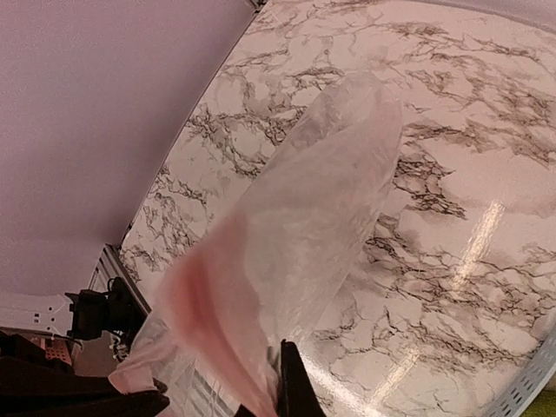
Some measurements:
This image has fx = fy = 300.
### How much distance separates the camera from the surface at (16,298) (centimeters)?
32.6 cm, roughly.

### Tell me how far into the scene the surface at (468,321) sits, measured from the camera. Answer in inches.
The camera is 9.7 in from the surface at (468,321).

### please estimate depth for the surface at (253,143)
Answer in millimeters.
Maybe 481 mm.

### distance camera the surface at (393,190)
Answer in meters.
0.335 m or so.

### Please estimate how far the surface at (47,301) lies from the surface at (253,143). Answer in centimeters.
That's roughly 43.0 cm.

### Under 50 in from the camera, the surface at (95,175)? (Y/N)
Y

